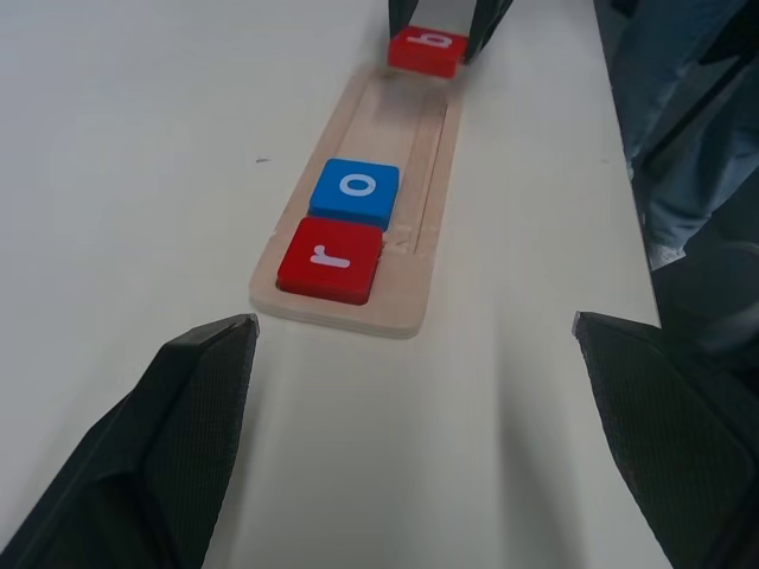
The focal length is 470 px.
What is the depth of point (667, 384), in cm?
7.4
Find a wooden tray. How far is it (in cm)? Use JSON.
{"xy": [394, 117], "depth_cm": 22.5}
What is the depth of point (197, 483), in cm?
7.1
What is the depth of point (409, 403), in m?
0.138
